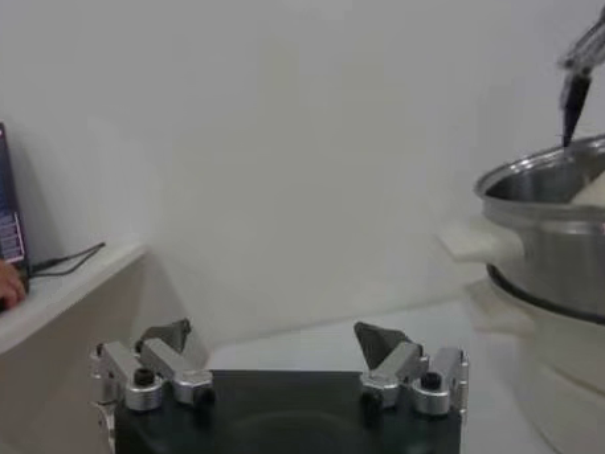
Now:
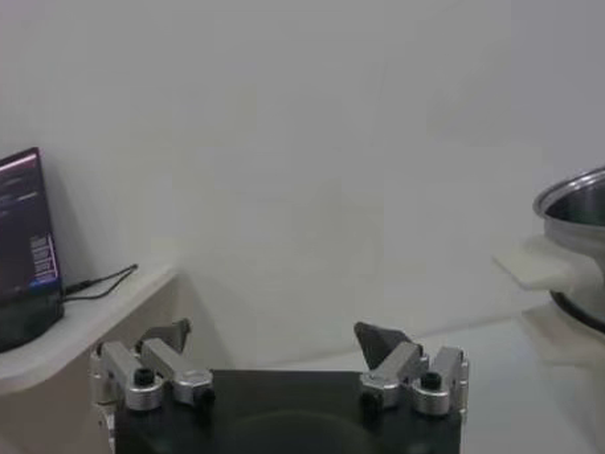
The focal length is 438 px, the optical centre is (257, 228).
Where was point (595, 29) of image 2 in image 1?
[545, 22]
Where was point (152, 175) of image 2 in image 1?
[120, 153]
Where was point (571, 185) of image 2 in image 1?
[511, 168]
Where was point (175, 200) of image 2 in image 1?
[143, 179]
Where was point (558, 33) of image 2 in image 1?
[512, 24]
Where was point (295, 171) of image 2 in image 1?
[262, 152]
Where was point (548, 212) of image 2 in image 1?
[488, 192]
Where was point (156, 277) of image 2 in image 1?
[123, 254]
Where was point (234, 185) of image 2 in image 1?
[202, 165]
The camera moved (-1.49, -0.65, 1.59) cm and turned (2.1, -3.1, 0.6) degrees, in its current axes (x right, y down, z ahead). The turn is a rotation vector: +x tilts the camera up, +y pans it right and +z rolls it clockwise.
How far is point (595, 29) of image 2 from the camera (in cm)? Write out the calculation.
In image 1: (545, 22)
Lens distortion: small
Corrected for the turn = (545, 22) rotated by (-2.1, 3.1, -0.6) degrees = (573, 31)
Disparity in x = 573 - 595 = -22 px
Pixels from centre = 573 - 257 = 316 px
Depth = (focal length · move right - pixels from centre · move ahead) / disparity = (438 · (-1.49) - 316 · 1.59) / (-22) = (-652.62 - 502.44) / (-22) = -1155.06 / (-22) = 52.5 cm
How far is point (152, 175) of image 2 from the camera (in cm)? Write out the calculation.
In image 1: (120, 153)
Lens distortion: small
Corrected for the turn = (120, 153) rotated by (-2.1, 3.1, -0.6) degrees = (146, 172)
Disparity in x = 146 - 152 = -6 px, too small to triangulate
Depth by eye ≈ 68.9 cm
